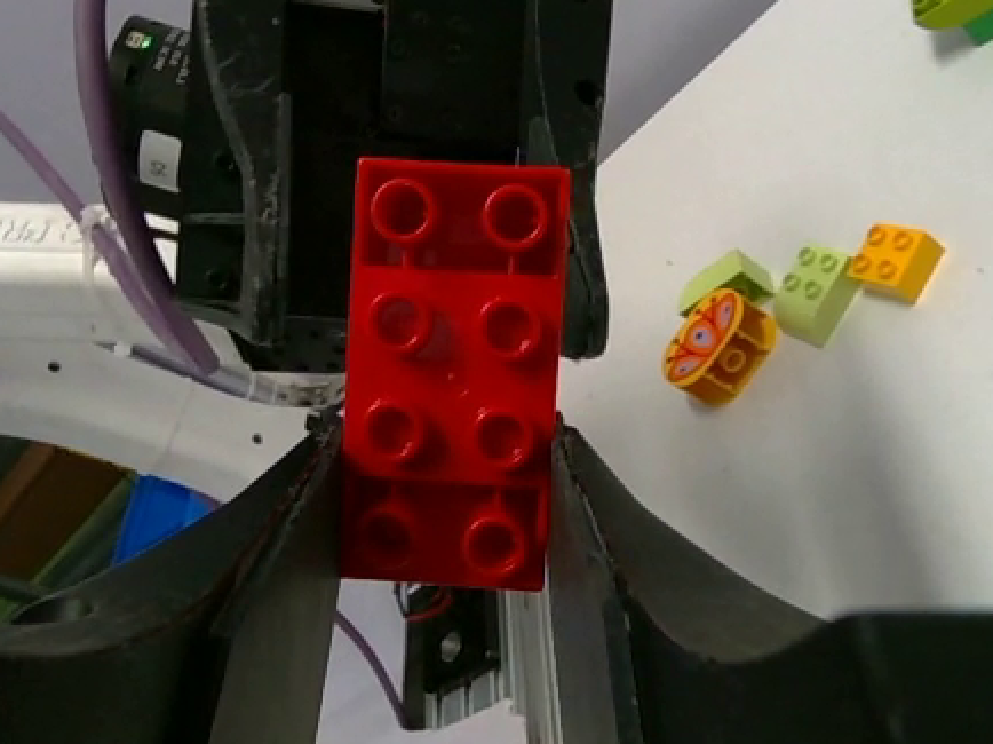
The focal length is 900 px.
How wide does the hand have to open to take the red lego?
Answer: approx. 0.031 m
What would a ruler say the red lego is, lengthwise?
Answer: approx. 0.062 m
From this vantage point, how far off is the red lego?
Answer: approx. 0.131 m
